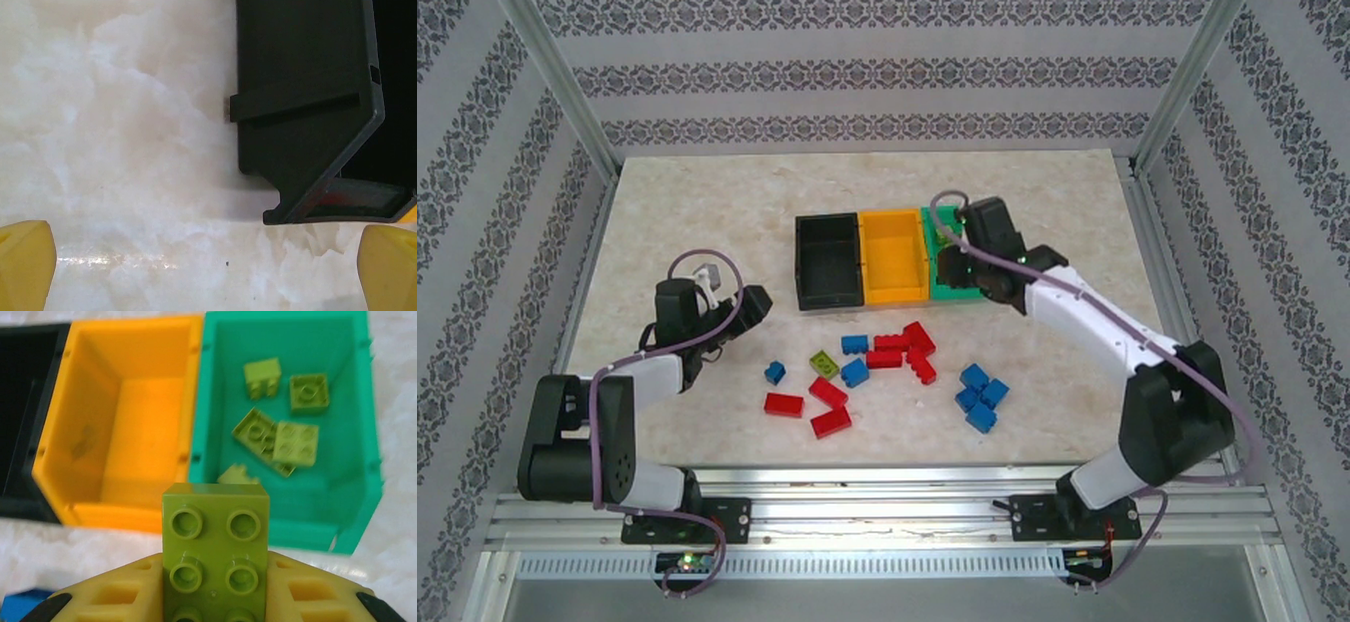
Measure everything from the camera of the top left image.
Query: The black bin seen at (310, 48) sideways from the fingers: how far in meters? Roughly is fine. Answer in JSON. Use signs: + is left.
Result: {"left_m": -0.05}
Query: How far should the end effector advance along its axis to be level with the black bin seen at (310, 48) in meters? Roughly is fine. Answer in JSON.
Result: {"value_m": 0.10}
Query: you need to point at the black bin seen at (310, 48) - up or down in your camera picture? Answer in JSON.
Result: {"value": "up"}
